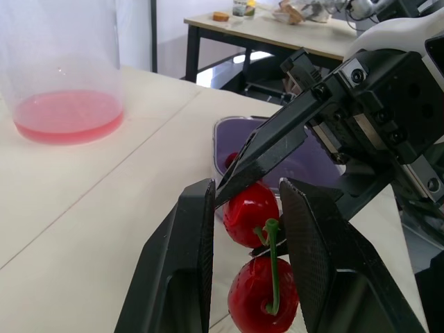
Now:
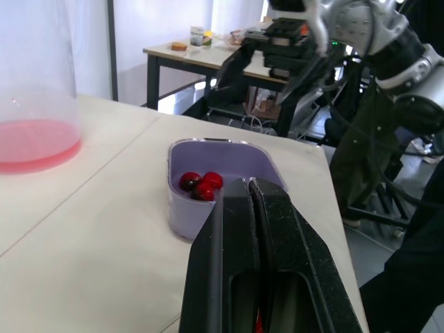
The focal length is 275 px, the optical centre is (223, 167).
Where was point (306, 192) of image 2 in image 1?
hidden
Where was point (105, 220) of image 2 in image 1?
[146, 197]
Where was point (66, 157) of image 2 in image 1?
[108, 130]
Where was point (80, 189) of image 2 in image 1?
[121, 163]
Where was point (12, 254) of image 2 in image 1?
[58, 226]
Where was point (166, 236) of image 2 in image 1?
hidden
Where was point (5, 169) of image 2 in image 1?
[52, 139]
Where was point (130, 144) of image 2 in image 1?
[171, 119]
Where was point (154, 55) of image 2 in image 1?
[195, 26]
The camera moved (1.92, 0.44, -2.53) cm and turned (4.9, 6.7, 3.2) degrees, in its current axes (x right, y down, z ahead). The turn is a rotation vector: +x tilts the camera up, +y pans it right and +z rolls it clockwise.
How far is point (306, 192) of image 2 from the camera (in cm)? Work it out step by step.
Match in image 1: hidden, so can't triangulate
Depth ≈ 45.4 cm
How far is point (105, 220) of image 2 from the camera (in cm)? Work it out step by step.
Match in image 1: (146, 197)
Lens distortion: small
With the camera's turn undone = (146, 197) rotated by (-4.9, -6.7, -3.2) degrees = (111, 228)
Disparity in y = 228 - 220 = 8 px, too small to triangulate
Depth ≈ 34.9 cm
